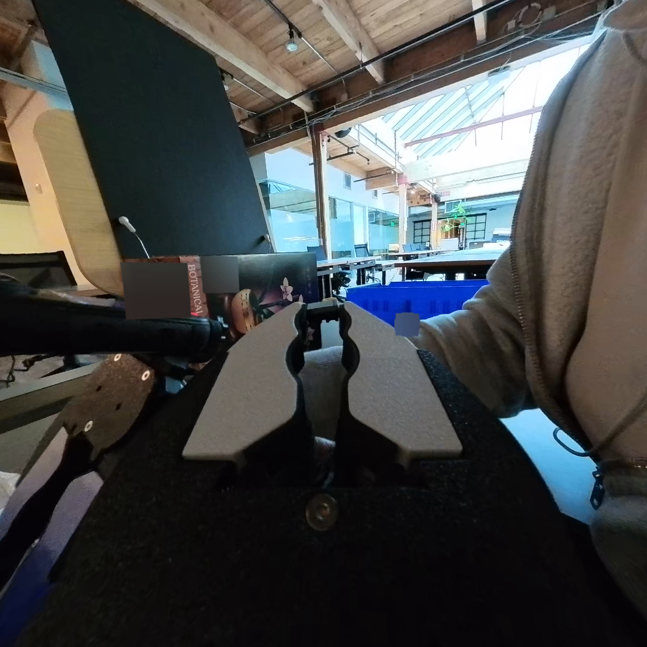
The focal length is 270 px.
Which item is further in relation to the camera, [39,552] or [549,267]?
[549,267]

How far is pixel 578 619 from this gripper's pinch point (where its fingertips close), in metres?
0.122

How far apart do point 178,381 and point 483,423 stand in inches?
5.97

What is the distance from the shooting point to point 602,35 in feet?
0.566

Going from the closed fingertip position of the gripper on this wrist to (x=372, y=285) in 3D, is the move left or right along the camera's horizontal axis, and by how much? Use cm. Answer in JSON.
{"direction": "right", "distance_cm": 12.6}

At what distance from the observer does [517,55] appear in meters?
2.959

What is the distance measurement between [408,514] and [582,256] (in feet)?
0.671

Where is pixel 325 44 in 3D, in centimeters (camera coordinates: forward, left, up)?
(329.1, -2.2, 338.5)

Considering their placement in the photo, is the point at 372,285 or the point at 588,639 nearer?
the point at 588,639

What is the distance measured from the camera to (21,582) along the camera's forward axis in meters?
0.122

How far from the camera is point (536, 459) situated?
0.761 feet

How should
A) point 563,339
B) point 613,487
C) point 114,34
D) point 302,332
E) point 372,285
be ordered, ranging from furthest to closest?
point 372,285, point 114,34, point 563,339, point 613,487, point 302,332

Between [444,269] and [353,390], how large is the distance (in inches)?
78.49

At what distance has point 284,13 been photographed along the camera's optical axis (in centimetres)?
290.3

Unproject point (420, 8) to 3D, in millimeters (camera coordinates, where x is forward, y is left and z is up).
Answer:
(2914, -1036, 3377)

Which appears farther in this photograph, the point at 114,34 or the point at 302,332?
the point at 114,34

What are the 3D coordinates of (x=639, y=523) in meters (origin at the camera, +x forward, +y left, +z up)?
(0.125, -0.146, -0.093)

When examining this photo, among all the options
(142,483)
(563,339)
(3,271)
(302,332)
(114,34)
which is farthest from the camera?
(3,271)

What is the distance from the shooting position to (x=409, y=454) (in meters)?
0.063

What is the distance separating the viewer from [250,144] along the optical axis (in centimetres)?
495.8

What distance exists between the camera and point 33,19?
2552 millimetres

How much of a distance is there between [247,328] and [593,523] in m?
0.360

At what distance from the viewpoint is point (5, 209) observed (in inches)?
187.45

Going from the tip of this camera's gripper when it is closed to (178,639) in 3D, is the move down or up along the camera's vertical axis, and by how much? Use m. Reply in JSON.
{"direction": "down", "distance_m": 0.052}

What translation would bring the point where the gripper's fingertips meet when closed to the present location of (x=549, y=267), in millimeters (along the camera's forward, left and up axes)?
(42, -155, 30)

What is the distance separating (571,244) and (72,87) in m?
0.556

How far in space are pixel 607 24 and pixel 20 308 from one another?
334 millimetres
